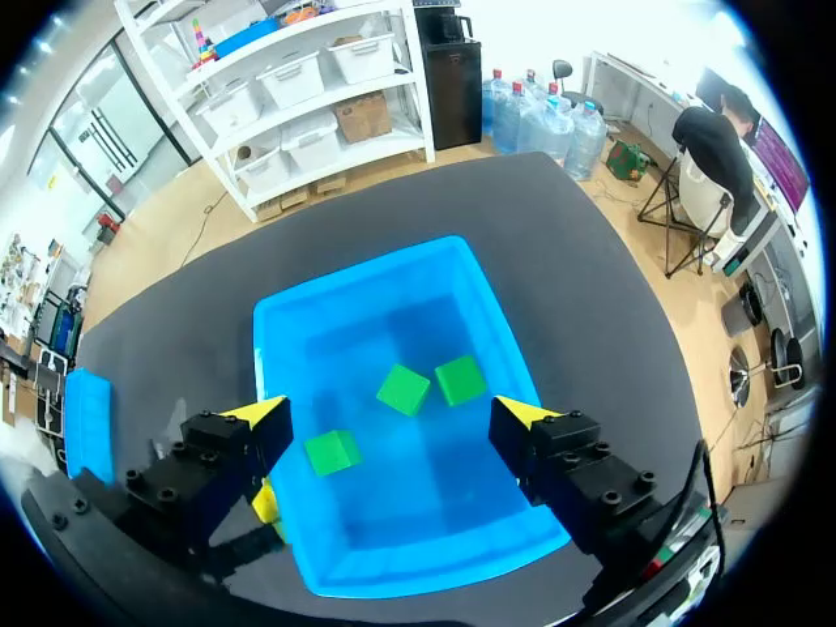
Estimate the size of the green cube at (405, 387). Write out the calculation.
Real size ≈ 2.9 cm
Edges: (394, 408), (414, 373)
Size in the image = √((414 − 394)² + (408 − 373)²) = 40 px
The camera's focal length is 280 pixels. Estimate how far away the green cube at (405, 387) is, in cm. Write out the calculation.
Depth = focal length × real size ÷ size in the image = 280 × 2.9 ÷ 40 = 20.3 cm
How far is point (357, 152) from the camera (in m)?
1.335
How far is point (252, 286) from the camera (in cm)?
30.1
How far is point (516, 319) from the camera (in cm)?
23.4
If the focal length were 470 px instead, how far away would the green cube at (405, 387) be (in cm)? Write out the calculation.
Depth = focal length × real size ÷ size in the image = 470 × 2.9 ÷ 40 = 34.1 cm
